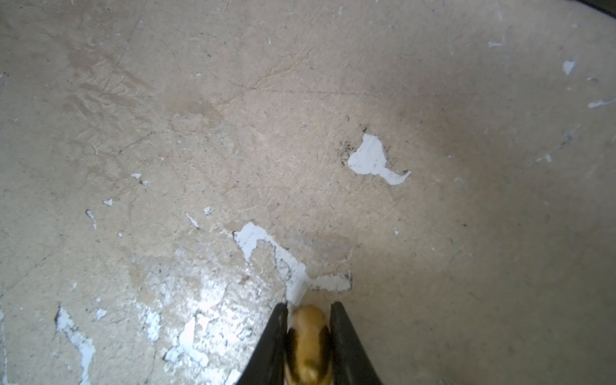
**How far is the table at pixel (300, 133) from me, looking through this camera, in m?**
0.117 metres

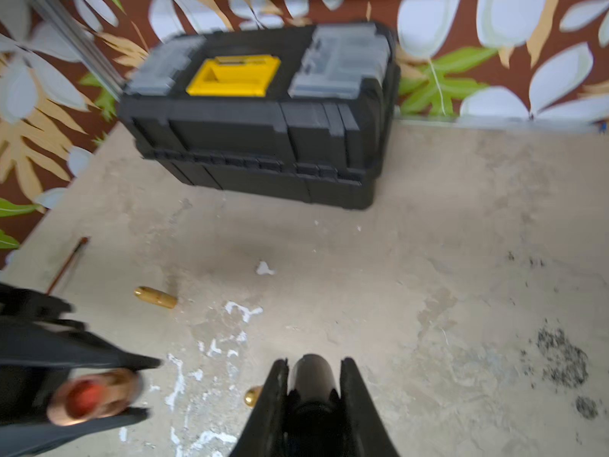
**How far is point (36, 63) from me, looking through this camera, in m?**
0.579 metres

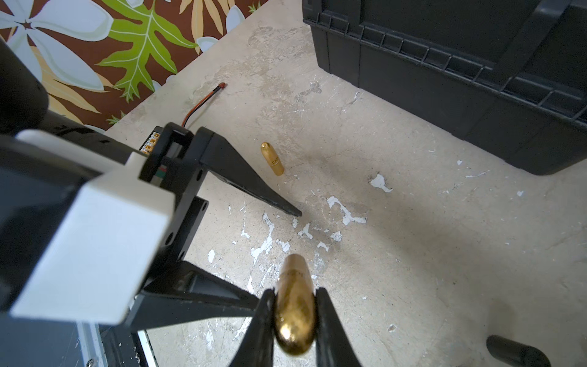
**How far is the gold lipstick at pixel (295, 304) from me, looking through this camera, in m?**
0.076 metres

